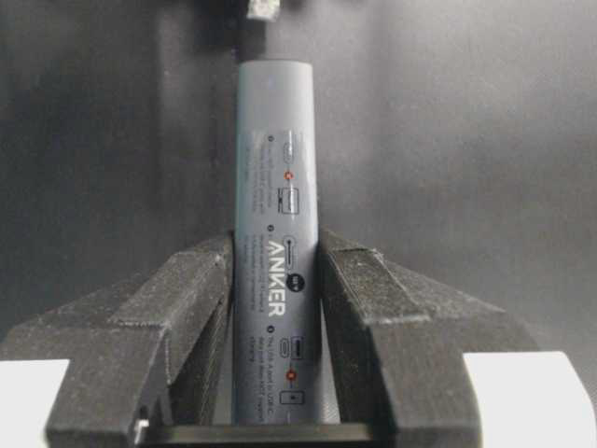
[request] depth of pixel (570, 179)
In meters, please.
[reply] 0.251 meters
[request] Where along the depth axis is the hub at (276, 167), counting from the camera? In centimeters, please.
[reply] 15.5 centimeters
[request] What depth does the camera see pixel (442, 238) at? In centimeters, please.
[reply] 23.9 centimeters
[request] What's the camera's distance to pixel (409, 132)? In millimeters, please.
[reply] 252 millimeters
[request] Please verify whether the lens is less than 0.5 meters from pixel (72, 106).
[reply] yes
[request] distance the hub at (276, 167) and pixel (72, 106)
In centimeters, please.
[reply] 13.0 centimeters
